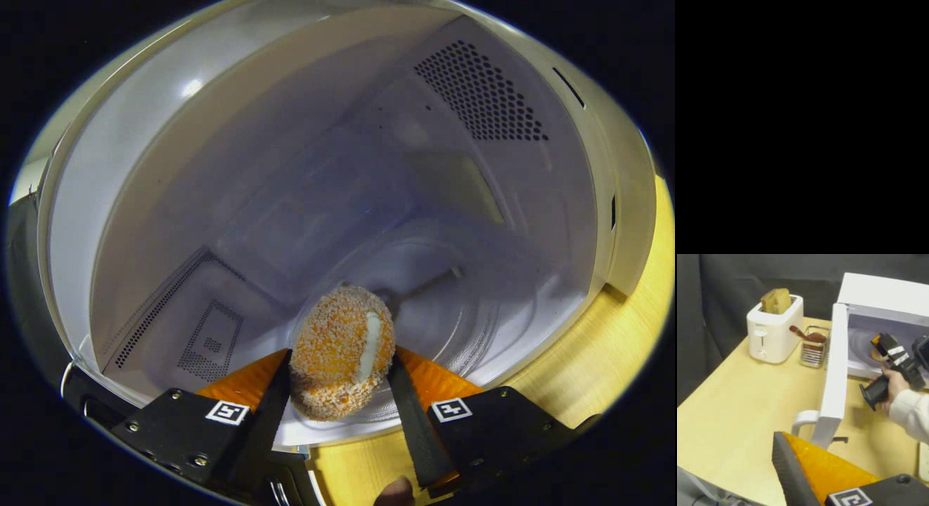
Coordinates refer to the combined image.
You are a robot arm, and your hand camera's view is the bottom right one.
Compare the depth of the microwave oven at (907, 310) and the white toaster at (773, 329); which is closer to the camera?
microwave oven
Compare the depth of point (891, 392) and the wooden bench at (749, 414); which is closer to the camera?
point (891, 392)
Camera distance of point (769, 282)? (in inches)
37.8
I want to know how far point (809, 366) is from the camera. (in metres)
0.800
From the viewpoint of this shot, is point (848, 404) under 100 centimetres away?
yes
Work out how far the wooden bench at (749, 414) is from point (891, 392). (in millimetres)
362
